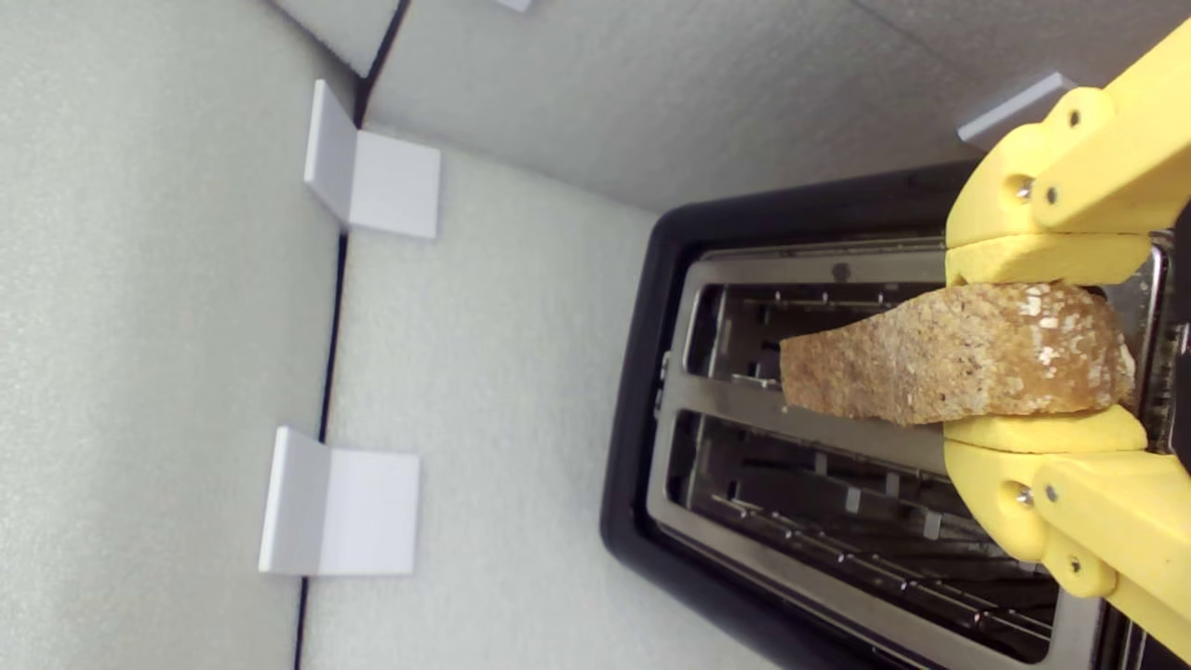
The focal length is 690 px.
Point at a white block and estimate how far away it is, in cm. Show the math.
Pixel: (341, 508)
Endpoints: (267, 498), (416, 518)
Size in pixels = sqrt((416 - 267)**2 + (518 - 498)**2) = 150 px
True size ~ 8.7 cm
Distance = focal length * true size / size in pixels = 690 * 8.7 / 150 = 40.0 cm
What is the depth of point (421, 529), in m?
0.426
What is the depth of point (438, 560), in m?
0.428
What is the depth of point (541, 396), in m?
0.488
